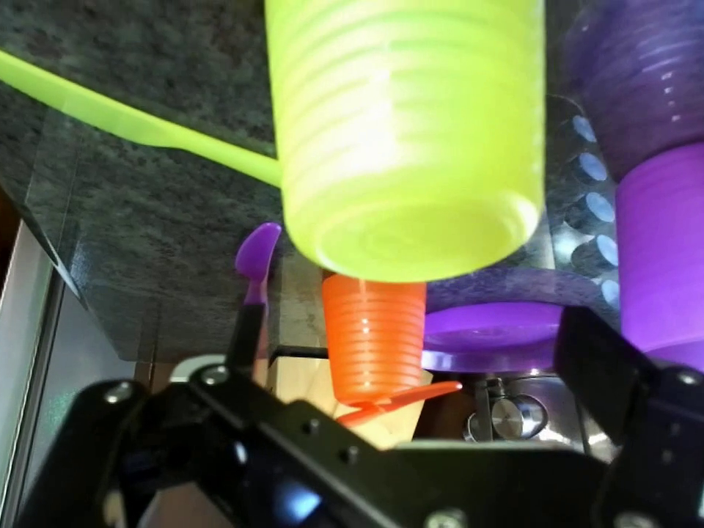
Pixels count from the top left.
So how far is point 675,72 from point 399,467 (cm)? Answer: 18.3 cm
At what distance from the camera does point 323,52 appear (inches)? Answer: 4.3 in
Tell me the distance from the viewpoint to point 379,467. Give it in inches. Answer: 3.2 in
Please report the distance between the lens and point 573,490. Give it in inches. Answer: 3.5 in
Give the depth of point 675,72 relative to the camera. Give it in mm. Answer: 195 mm
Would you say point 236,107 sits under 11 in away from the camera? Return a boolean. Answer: True
